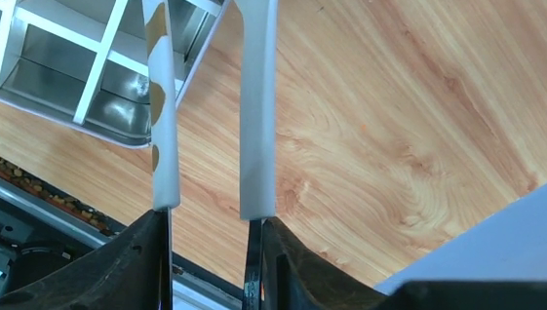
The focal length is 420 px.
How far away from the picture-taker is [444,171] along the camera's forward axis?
35.3 centimetres

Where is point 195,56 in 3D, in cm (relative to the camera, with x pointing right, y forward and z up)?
(-4.2, 22.0, 5.2)

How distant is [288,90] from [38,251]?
0.794ft

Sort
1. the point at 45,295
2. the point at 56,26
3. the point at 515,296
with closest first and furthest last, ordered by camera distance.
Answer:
the point at 515,296 → the point at 45,295 → the point at 56,26

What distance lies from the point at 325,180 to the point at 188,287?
180 mm

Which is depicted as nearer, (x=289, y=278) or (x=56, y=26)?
(x=289, y=278)

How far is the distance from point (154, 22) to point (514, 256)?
15.78 inches

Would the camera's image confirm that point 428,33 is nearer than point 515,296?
No

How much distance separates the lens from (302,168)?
13.05 inches

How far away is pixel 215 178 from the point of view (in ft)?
1.070

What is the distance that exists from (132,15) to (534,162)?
32.8cm

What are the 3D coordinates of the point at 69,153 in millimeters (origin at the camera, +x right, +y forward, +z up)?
(-150, 294, 1)

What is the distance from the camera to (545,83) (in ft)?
1.036

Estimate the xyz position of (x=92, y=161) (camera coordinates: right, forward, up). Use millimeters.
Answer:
(-136, 301, -5)

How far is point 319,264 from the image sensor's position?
9.4 cm

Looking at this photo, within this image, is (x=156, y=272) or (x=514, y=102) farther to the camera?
(x=514, y=102)

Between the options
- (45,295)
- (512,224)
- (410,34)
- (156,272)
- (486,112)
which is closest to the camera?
(45,295)

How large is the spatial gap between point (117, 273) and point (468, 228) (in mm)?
379

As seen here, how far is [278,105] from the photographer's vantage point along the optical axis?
0.296 m

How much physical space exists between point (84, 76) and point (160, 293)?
18.1cm

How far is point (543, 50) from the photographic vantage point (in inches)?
11.82

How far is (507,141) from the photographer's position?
0.343 m

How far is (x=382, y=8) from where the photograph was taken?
0.876 ft
